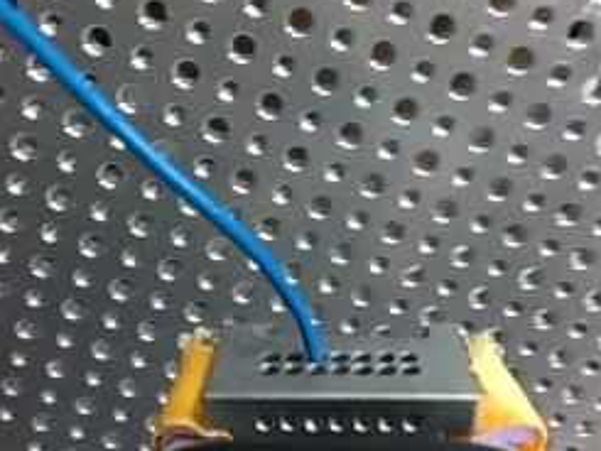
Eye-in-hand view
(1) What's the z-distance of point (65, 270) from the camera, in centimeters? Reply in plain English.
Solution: Point (65, 270) sits about 27.1 cm away.
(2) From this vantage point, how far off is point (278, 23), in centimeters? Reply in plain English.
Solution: 23.5 cm.
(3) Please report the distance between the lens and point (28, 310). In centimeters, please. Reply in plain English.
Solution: I'd say 27.8 cm.
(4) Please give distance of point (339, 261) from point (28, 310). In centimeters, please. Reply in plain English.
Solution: Best guess: 11.7 cm.
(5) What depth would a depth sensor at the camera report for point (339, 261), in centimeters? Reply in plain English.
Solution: Estimated at 27.2 cm.
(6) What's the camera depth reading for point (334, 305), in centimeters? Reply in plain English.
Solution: Maybe 27.9 cm.
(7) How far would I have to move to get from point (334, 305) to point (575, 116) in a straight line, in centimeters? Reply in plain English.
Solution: About 10.8 cm apart.
